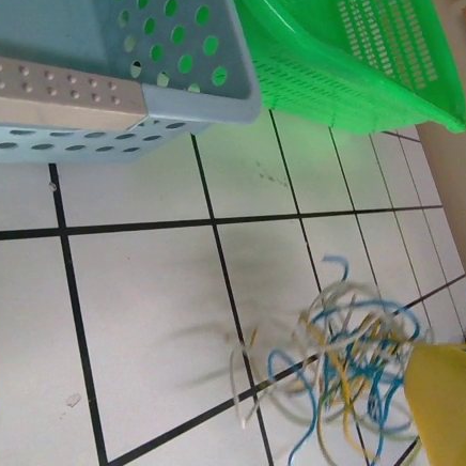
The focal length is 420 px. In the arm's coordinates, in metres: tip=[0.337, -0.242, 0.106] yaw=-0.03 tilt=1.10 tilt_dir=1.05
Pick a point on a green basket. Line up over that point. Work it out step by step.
Green basket: pixel (309, 37)
Where the gripper would land: (17, 383)
Offset right in the picture: about 0.065 m
Offset up in the picture: about 0.144 m
Picture right, in the arm's axes = (cos(yaw), sin(yaw)) = (cos(-0.03), sin(-0.03)) = (1.000, -0.030)
Picture up, in the arm's axes = (-sin(yaw), cos(yaw)) = (0.030, 1.000)
Move = offset right * picture right + offset up * picture up = 0.065 * (1.000, -0.030) + 0.144 * (0.030, 1.000) = (0.069, 0.142) m
Goal = tip + move = (0.337, -0.242) + (0.069, 0.142) = (0.406, -0.100) m
Distance to move = sqrt(0.069^2 + 0.142^2) = 0.158 m
Lined up to begin with (within 0.02 m)? 0.158 >= 0.02, so no
